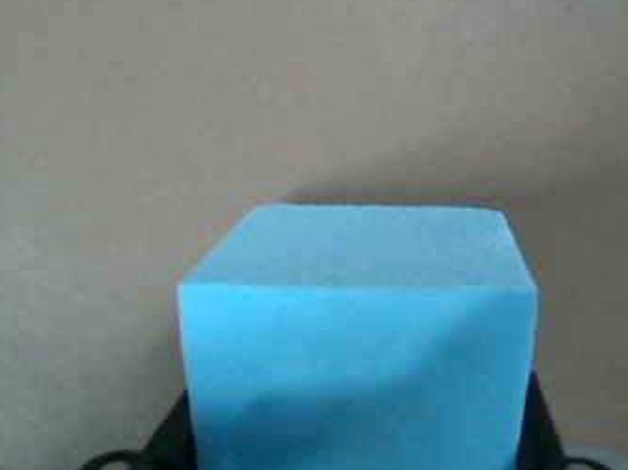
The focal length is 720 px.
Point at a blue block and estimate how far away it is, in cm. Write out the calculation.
Location: (358, 338)
Edge pixels: (191, 401), (522, 401)
Size in pixels = 522 - 191 = 331 px
Physical size: about 5.6 cm
Depth = focal length * physical size / size in pixels = 720 * 5.6 / 331 = 12.2 cm
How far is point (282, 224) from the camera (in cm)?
15.3
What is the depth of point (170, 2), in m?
0.18
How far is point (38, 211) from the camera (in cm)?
17.9
